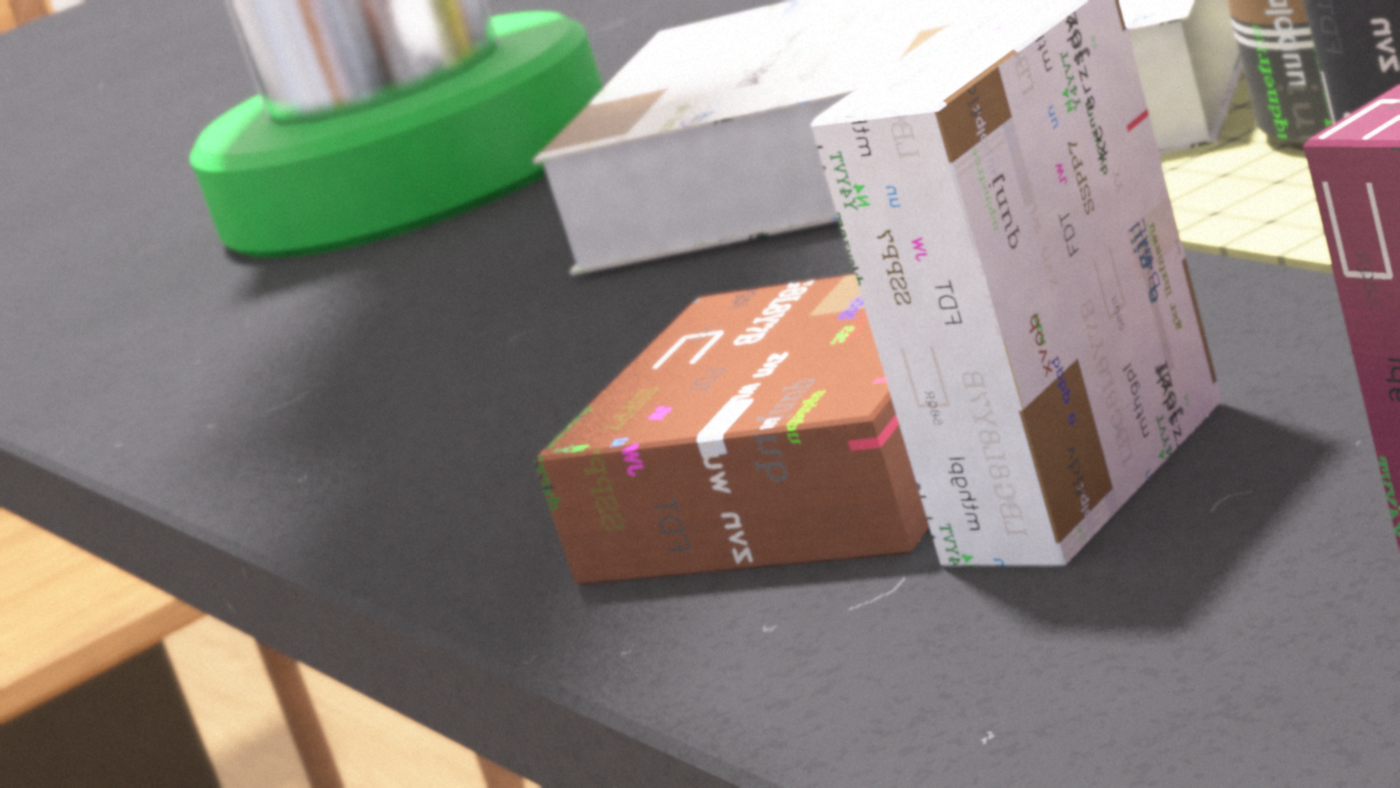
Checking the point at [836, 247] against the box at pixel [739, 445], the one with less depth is the box at pixel [739, 445].
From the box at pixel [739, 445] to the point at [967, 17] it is 0.089 meters.
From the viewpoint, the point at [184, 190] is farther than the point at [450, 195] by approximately 0.164 meters.
